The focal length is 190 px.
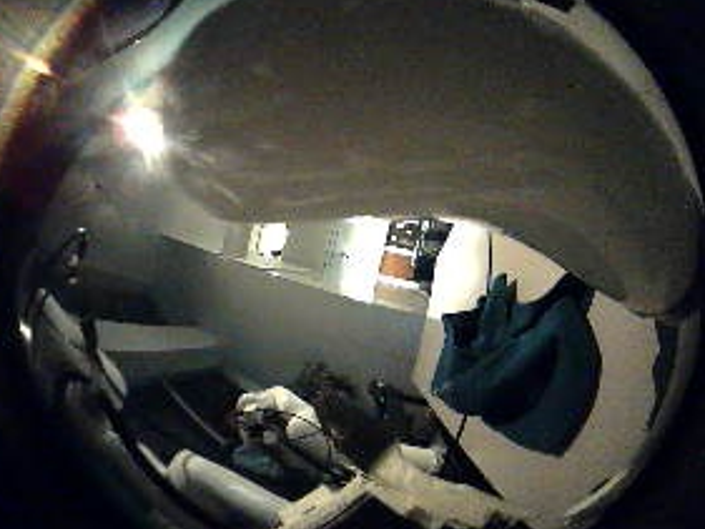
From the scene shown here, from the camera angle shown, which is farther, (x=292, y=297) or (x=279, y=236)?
(x=279, y=236)

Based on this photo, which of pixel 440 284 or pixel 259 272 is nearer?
pixel 440 284

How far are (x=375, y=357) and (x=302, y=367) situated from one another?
95.3 cm

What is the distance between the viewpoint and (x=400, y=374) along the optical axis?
6.541 ft

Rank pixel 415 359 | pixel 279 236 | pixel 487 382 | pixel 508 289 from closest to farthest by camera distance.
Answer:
pixel 487 382
pixel 508 289
pixel 415 359
pixel 279 236

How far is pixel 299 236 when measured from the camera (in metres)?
3.484

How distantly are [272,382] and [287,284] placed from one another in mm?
1445

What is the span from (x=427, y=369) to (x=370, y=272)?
309.2cm

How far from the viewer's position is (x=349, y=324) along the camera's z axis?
7.004 feet

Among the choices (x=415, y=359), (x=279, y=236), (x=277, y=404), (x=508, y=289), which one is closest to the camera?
(x=508, y=289)

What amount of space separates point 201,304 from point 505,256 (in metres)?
3.673

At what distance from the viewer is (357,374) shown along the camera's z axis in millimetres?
2088

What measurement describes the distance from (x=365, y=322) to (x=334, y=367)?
2.303ft

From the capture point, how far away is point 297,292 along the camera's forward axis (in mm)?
2274

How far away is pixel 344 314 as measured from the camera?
2.153 m

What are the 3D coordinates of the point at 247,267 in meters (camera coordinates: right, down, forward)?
(-1.459, 0.035, 2.436)

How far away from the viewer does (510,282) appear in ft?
0.982

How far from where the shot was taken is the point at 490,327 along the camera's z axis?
248 mm

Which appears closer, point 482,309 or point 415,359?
point 482,309

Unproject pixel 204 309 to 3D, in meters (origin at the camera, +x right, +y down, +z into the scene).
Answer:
(-2.423, 0.733, 2.579)

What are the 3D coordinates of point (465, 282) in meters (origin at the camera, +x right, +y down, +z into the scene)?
(0.389, 0.061, 0.588)

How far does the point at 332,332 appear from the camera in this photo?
216.8 cm

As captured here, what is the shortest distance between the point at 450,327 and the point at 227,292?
300.1 centimetres
